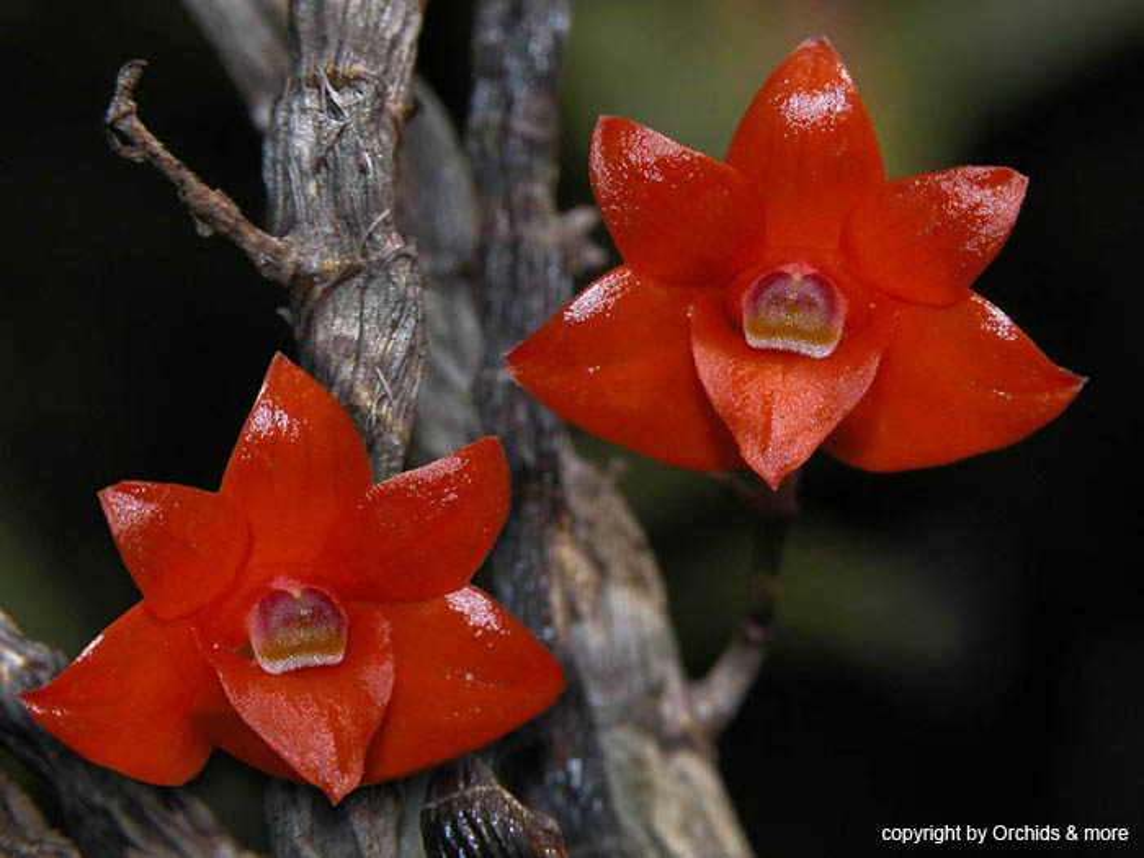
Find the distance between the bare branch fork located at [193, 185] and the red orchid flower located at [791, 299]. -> about 1.0 inches
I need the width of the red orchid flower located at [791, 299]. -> about 0.9 inches
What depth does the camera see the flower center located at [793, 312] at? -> about 3.2 inches
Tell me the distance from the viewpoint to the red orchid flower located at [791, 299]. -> about 3.2 inches
